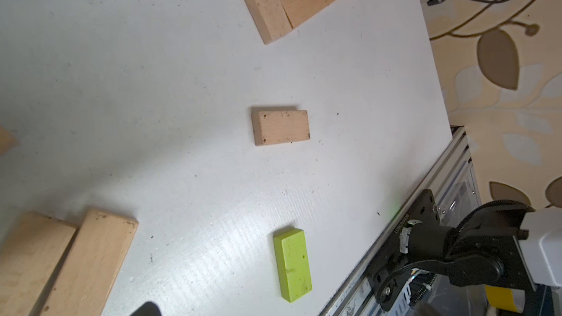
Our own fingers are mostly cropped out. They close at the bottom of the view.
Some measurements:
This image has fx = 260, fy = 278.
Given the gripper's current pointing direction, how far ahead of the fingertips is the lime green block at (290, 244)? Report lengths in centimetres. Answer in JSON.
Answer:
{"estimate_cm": 12.6}
